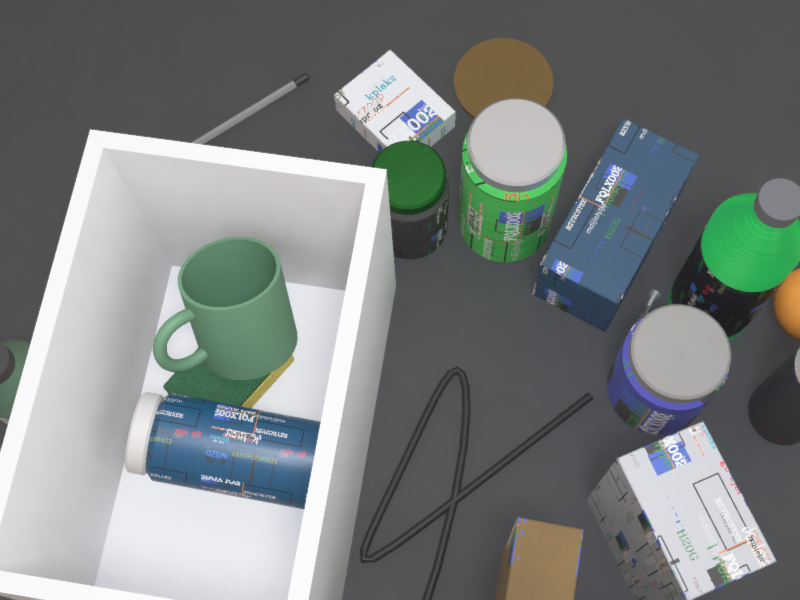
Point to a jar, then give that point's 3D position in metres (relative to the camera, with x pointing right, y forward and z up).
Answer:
(222, 448), at (-0.127, 0.826, -0.106)

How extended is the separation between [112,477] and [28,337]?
0.151 metres

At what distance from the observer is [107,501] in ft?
2.909

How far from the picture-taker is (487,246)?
93.8cm

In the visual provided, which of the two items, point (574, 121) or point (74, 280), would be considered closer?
point (74, 280)

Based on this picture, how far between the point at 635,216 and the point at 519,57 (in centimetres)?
21.1

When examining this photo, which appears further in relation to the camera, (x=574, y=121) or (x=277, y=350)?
(x=574, y=121)

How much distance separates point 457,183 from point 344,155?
3.99 inches

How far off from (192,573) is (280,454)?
135 millimetres

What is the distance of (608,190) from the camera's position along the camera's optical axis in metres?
0.909

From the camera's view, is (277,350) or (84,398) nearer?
(84,398)

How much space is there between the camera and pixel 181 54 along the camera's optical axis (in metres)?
1.042

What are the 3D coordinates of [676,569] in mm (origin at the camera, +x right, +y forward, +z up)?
(174, 727, -169)

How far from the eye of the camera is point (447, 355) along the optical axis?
942 millimetres

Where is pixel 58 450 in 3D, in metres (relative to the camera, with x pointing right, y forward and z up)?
(-0.225, 0.765, -0.099)

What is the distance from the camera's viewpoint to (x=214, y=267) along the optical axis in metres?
0.879

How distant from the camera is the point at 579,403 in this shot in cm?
91.9

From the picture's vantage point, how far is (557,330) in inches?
37.27
